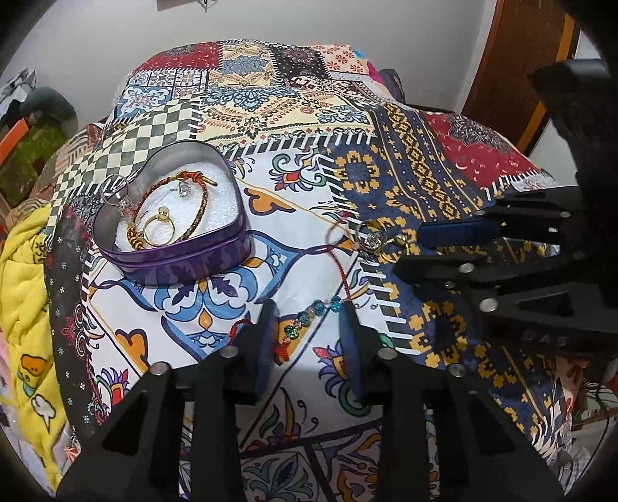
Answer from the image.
Q1. What distance is the spot at 433,199 from the camera at? Use a full sentence.
A1. From where the picture was taken, the spot at 433,199 is about 19 cm away.

Q2. From the camera's viewpoint, is the spot at 382,312 closer in than the bed at 293,104?
A2. Yes.

Q3. What's the distance to the heart-shaped purple tin at 181,258 from the camera position? Use a full sentence.
A3. Relative to the camera, the heart-shaped purple tin at 181,258 sits at a depth of 11 cm.

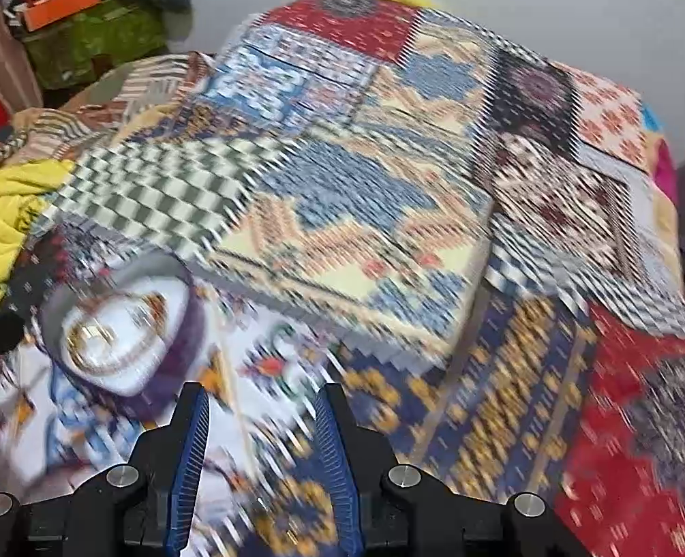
Q4. What distance is the spot at 502,281 from the camera at? Use a full sentence.
A4. From where the picture was taken, the spot at 502,281 is about 27 cm away.

Q5. From the camera's viewpoint, is the box at 182,350 closer in than the spot at 179,172?
A5. Yes.

Q6. What's the distance to the spot at 39,131 from the camera position? Use a full sentence.
A6. Relative to the camera, the spot at 39,131 sits at a depth of 73 cm.

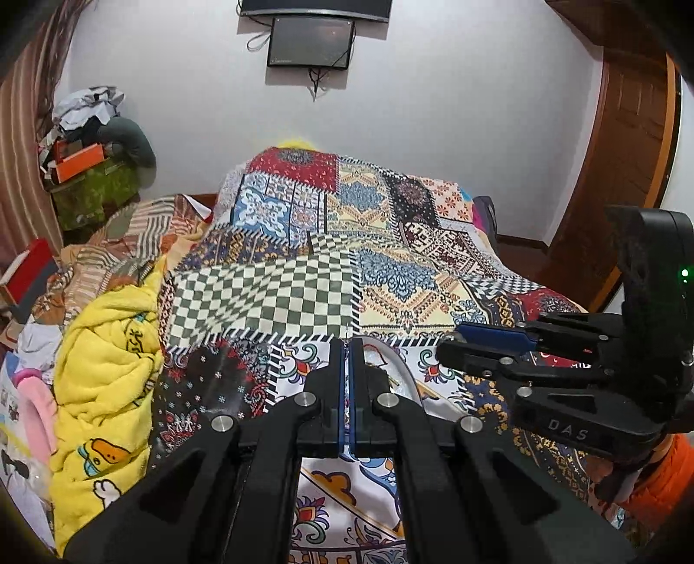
Q7. What distance is the spot at 155,167 from the camera at? Use a full sentence.
A7. From where the picture was taken, the spot at 155,167 is about 119 cm away.

Q8. From the camera's viewpoint, is the spot at 324,185 closer in than the spot at 434,117?
A8. Yes.

Q9. What's the distance to the spot at 167,173 from the camera position? Use a full sentence.
A9. Relative to the camera, the spot at 167,173 sits at a depth of 123 cm.

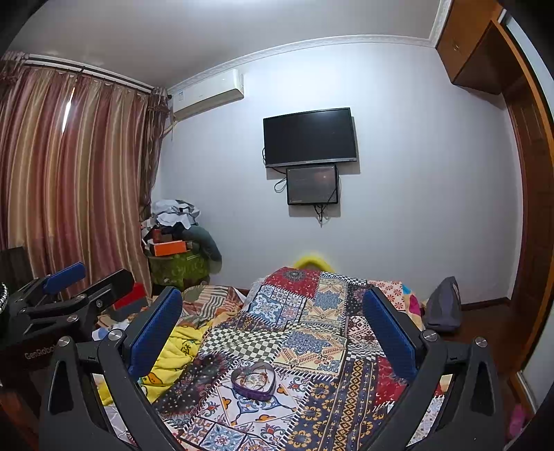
Q10. What distance is the spot at 408,131 from the camera at? Use a full sentence.
A10. From where the picture was taken, the spot at 408,131 is about 128 cm away.

Q11. From the camera's viewpoint, is the spot at 262,143 closer in than the bag at 445,305?
A11. No.

Q12. What's the distance to the spot at 423,308 from the camera position? Use a full sentence.
A12. Relative to the camera, the spot at 423,308 sits at a depth of 131 cm.

